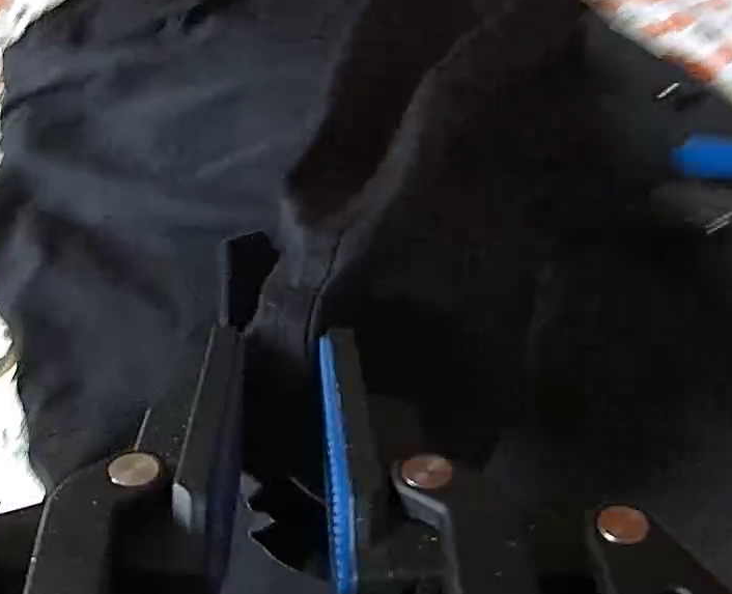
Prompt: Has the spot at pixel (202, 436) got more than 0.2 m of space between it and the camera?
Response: nope

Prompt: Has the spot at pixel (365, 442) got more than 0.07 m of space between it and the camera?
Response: yep

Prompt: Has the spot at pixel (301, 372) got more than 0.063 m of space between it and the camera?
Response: yep

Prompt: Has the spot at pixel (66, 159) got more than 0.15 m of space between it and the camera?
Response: yep

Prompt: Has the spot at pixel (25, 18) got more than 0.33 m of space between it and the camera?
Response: yep

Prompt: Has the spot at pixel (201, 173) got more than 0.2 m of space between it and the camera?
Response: yep

